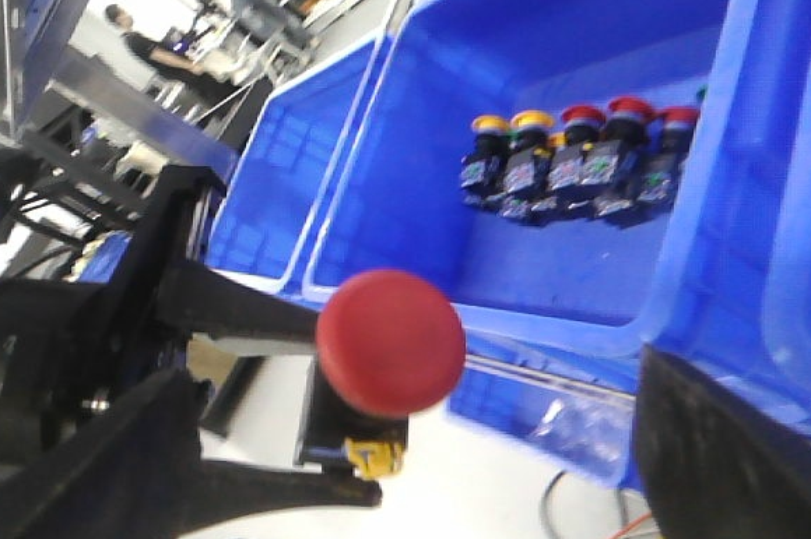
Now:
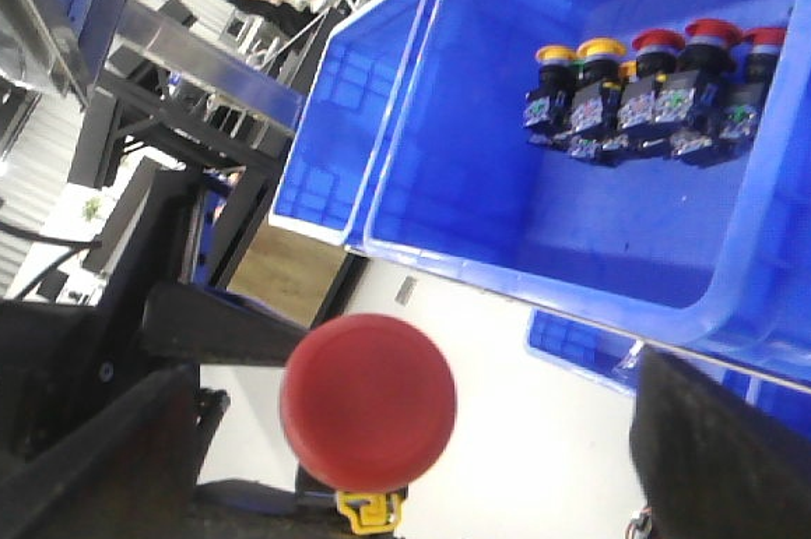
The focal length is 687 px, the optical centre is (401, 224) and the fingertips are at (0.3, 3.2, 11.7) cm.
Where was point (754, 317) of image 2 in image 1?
[681, 337]
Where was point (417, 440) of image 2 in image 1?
[435, 373]
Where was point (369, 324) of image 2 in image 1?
[395, 279]
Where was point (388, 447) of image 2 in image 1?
[412, 377]
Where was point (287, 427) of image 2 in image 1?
[323, 360]
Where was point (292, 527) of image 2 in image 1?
[297, 482]
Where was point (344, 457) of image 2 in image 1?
[376, 383]
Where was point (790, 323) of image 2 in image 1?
[711, 344]
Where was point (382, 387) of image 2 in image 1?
[408, 329]
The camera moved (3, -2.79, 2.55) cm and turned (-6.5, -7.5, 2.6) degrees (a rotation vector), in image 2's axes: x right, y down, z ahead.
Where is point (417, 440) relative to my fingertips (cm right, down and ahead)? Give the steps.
Same point in image 1: (435, 373)
Lens distortion: small
Without the rotation = (435, 373) rotated by (6.5, 7.5, -2.6) degrees = (530, 291)
Disparity in y = 291 - 440 = -149 px
Pixels from centre = 291 - 224 = 67 px
Depth = (focal length · move down - pixels from centre · move ahead) / disparity = (687 · (-2.79) - 67 · 2.55) / (-149) = (-1916.73 - 170.85) / (-149) = -2087.58 / (-149) = 14.0 cm
Right of the camera = (x - centre x) · depth / focal length = (417 - 401) · 14.0 / 687 = 0.3 cm
Down from the camera = (y - centre y) · depth / focal length = (440 - 224) · 14.0 / 687 = 4.4 cm
Offset = (right, down, depth) - fingertips = (0.3, 4.4, 14.0) - (0.3, 3.2, 11.7) = (0.0, 1.2, 2.3) cm
Is that point where the fingertips would close? no
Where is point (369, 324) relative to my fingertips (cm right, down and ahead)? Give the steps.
Same point in image 1: (395, 279)
Lens distortion: small
Without the rotation = (395, 279) rotated by (6.5, 7.5, -2.6) degrees = (486, 199)
Disparity in y = 199 - 324 = -125 px
Pixels from centre = 199 - 224 = -25 px
Depth = (focal length · move down - pixels from centre · move ahead) / disparity = (687 · (-2.79) - (-25) · 2.55) / (-125) = (-1916.73 - (-63.75)) / (-125) = -1852.98 / (-125) = 14.8 cm
Right of the camera = (x - centre x) · depth / focal length = (369 - 401) · 14.8 / 687 = -0.7 cm
Down from the camera = (y - centre y) · depth / focal length = (324 - 224) · 14.8 / 687 = 2.2 cm
Offset = (right, down, depth) - fingertips = (-0.7, 2.2, 14.8) - (0.3, 3.2, 11.7) = (-1.0, -1.0, 3.1) cm
Is that point where the fingertips would close? no
